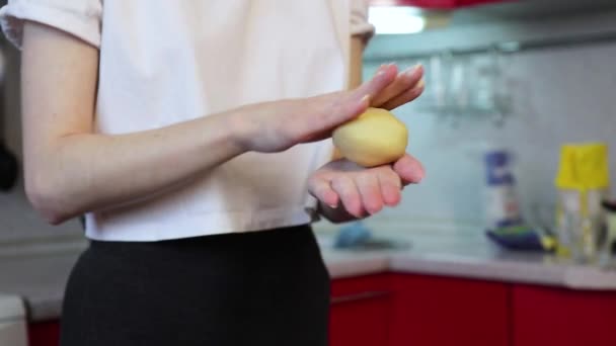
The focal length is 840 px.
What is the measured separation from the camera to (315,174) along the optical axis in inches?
24.4

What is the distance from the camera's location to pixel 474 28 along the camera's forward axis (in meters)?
2.05

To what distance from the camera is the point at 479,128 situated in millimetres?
2053

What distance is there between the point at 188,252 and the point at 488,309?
1.03m

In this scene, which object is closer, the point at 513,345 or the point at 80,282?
the point at 80,282

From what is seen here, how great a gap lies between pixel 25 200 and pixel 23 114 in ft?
3.61

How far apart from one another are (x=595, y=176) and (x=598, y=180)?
0.03 feet

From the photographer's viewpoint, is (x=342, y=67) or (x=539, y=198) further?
(x=539, y=198)

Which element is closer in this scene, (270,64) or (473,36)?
(270,64)

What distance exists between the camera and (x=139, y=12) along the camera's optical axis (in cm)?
68

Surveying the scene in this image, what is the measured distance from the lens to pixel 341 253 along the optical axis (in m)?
1.82

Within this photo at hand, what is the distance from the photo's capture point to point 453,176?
2117 mm

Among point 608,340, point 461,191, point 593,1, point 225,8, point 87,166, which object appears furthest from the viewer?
point 461,191

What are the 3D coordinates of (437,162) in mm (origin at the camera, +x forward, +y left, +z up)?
(2143, -331, 27)

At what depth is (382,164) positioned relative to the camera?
624mm

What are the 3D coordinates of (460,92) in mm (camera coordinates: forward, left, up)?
(2012, -367, 194)

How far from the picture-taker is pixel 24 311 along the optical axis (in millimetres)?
1106

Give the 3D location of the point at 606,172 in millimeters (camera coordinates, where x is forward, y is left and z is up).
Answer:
(1801, -643, 1)

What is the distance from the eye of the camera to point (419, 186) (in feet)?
7.17

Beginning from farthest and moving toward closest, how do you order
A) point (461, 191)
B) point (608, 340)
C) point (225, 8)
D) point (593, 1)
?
point (461, 191) → point (593, 1) → point (608, 340) → point (225, 8)

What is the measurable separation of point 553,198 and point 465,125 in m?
0.28

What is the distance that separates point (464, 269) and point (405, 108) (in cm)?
68

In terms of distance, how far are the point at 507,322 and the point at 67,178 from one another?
114 cm
